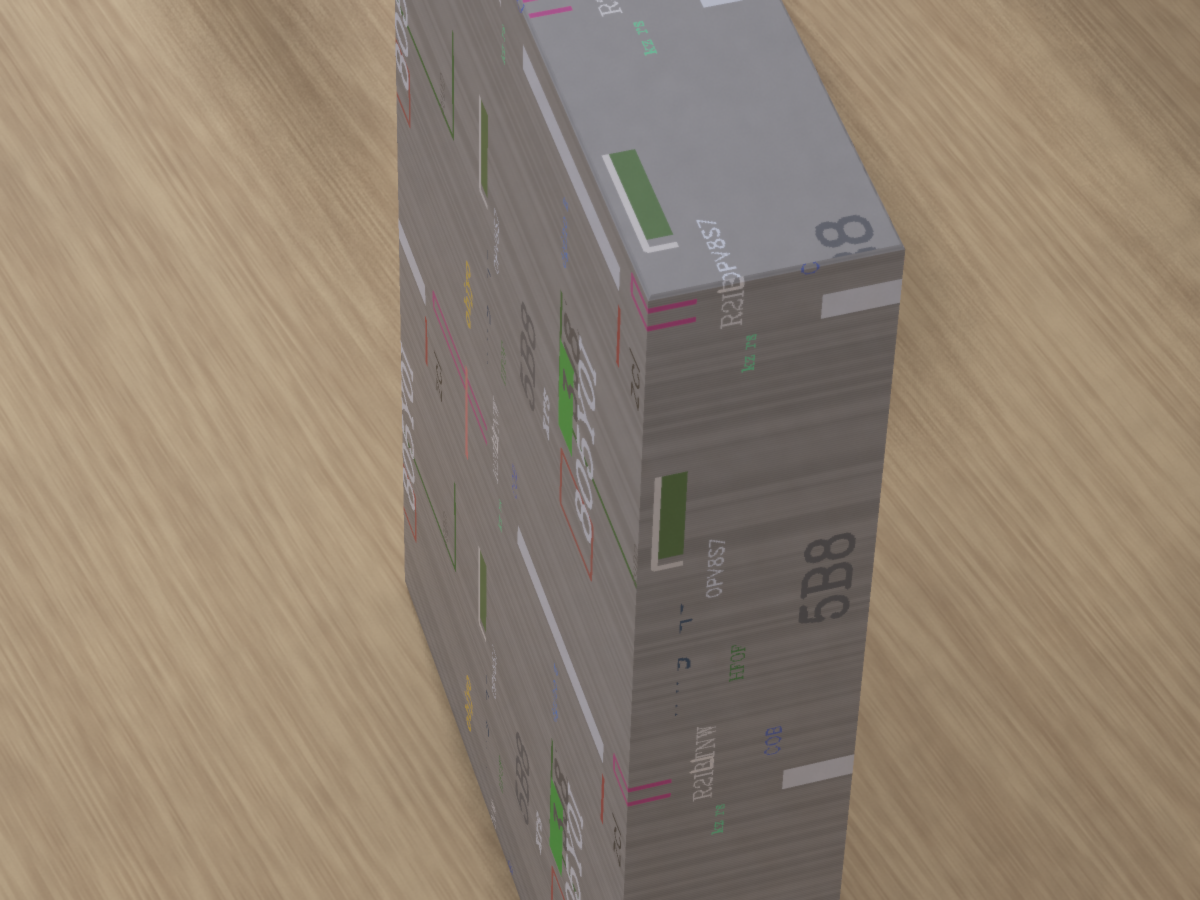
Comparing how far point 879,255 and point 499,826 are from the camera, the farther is point 499,826.
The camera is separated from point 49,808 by 1.17 m.
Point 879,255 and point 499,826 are 0.32 m apart.
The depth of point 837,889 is 1.04 m.
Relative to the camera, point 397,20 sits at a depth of 1.07 m.
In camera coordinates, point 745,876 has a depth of 1.03 m.
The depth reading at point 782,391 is 0.91 m.
